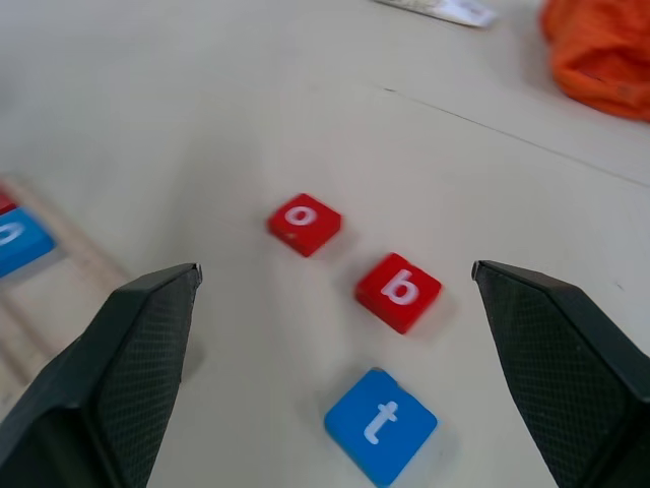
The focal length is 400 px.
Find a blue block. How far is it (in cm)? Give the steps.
Location: (378, 422)
Edges: (347, 393), (412, 457)
Apparent size = √((412 - 347)² + (457 - 393)²) = 91 px
Physical size ≈ 3.2 cm
Distance from the camera = focal length · physical size / apparent size = 400 · 3.2 / 91 = 14.1 cm
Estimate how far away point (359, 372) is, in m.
0.17
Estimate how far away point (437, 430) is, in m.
0.15
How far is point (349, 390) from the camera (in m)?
0.15
